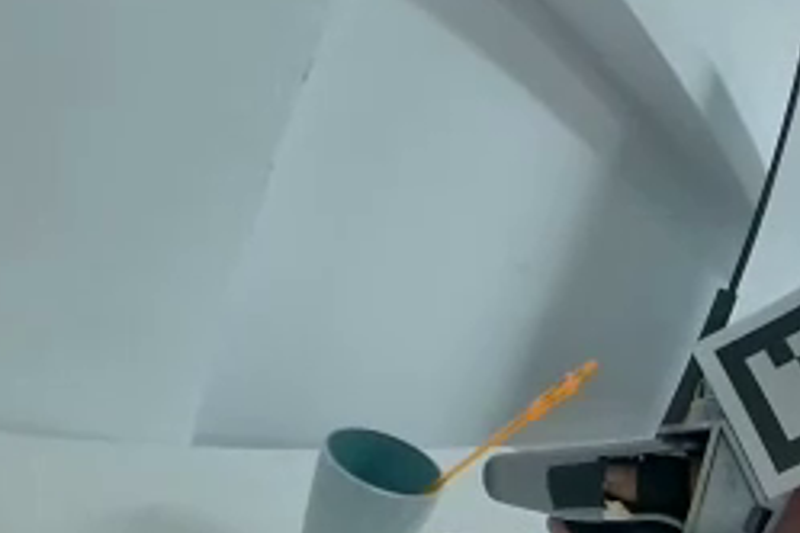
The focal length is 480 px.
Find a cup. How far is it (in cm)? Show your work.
Location: (371, 492)
Edges: (310, 491), (430, 515)
Size in the image = √((430 − 310)² + (515 − 491)²) = 122 px
True size ≈ 7.1 cm
Depth = focal length × true size ÷ size in the image = 480 × 7.1 ÷ 122 = 27.9 cm
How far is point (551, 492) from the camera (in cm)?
20.7
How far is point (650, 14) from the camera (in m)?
0.673
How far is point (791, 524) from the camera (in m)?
0.146
